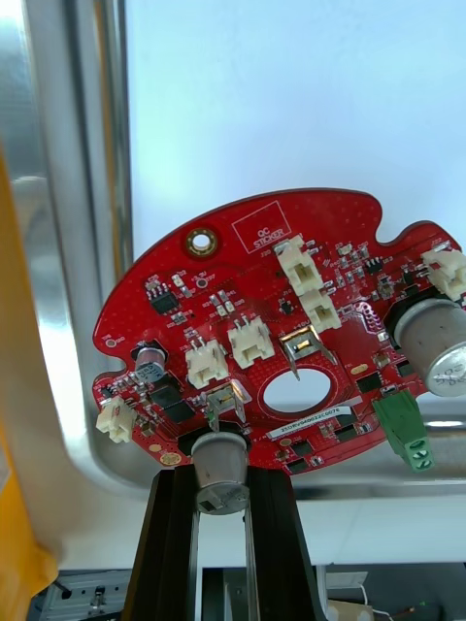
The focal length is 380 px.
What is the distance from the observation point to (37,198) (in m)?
0.109

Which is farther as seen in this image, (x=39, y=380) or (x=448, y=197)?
(x=39, y=380)

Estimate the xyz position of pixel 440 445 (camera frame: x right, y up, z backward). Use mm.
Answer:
(107, -71, -186)

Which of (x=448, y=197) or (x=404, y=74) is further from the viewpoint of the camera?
(x=448, y=197)

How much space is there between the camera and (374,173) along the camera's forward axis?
13.1cm

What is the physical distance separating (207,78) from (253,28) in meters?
0.018

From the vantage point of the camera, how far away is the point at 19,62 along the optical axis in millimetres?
92

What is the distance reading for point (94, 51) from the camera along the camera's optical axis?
4.14 inches

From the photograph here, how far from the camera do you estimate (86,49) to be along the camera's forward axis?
10.4cm

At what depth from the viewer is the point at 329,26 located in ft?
0.359

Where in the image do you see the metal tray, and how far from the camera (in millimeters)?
(67, 243), 119 millimeters

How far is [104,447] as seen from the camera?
16.0 cm

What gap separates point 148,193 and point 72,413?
8.6cm

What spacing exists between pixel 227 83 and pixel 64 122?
0.162ft

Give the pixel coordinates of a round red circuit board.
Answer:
(282, 320)

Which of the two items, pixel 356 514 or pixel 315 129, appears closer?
pixel 315 129

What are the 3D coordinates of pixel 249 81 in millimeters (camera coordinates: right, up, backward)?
(8, 67, -115)

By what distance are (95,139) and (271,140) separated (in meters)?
0.055

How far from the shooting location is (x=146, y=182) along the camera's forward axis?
12.8cm
